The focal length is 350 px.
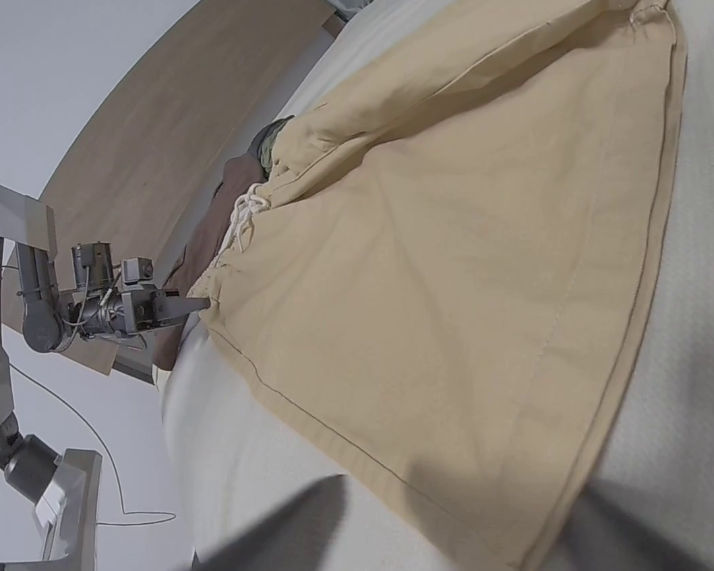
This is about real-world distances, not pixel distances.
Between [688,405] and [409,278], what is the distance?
0.119 m

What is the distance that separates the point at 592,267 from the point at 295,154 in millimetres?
302

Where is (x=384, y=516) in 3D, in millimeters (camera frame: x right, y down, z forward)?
(7, 84, 114)

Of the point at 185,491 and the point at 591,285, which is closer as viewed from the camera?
the point at 591,285

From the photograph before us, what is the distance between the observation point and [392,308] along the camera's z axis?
0.525ft

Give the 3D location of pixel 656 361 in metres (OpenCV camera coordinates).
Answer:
(0.073, 0.019, 0.064)

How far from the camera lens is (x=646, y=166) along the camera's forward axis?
85 millimetres

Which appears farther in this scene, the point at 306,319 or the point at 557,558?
the point at 306,319

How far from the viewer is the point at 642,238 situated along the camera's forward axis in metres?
0.079

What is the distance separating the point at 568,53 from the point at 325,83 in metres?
0.647

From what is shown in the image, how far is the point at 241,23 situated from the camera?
3.507 feet

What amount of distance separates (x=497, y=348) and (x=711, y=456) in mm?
70

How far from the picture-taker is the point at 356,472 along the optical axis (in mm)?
134

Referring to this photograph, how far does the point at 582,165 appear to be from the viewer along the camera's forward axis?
0.355ft

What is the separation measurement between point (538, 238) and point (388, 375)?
0.083 m

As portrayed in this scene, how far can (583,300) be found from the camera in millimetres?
89

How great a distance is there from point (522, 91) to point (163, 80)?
3.908ft

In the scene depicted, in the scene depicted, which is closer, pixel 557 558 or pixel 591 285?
pixel 557 558

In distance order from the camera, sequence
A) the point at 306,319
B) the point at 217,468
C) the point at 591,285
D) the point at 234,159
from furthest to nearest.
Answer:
the point at 234,159
the point at 217,468
the point at 306,319
the point at 591,285

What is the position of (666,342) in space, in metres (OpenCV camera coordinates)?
(0.075, 0.014, 0.064)

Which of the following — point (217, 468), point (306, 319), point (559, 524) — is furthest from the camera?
point (217, 468)

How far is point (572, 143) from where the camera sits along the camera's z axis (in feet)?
0.380

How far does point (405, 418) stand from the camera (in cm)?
12.7
